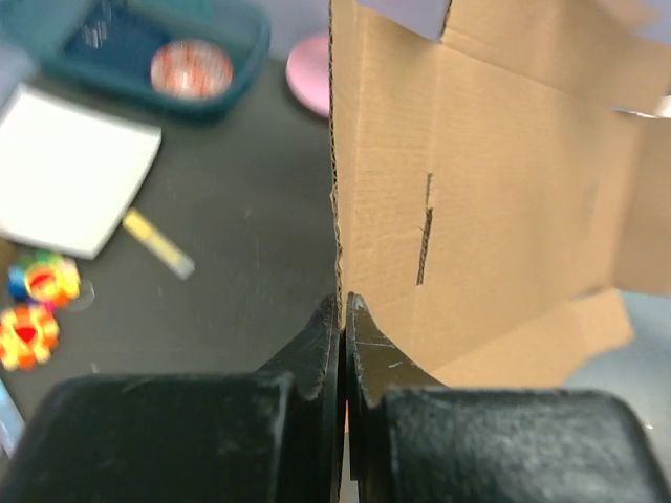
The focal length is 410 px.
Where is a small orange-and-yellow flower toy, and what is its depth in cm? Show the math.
Pixel: (28, 329)
Endpoints: (29, 305), (29, 369)
Apparent span = 369 − 305 = 64 px
True span ≈ 7.3 cm
Distance from the camera = focal length × true span / apparent span = 410 × 7.3 / 64 = 46.8 cm
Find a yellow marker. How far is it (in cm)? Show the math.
Pixel: (136, 224)
Endpoints: (126, 215), (191, 273)
Apparent span = √((191 − 126)² + (273 − 215)²) = 87 px
True span ≈ 12.2 cm
Distance from the camera = focal length × true span / apparent span = 410 × 12.2 / 87 = 57.5 cm
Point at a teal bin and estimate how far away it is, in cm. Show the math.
Pixel: (43, 26)
Endpoints: (33, 58), (265, 58)
Apparent span = 265 − 33 = 232 px
True span ≈ 33.0 cm
Distance from the camera = focal length × true span / apparent span = 410 × 33.0 / 232 = 58.3 cm
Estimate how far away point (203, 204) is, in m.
0.589
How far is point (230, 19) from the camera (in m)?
0.692
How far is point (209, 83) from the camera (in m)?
0.660
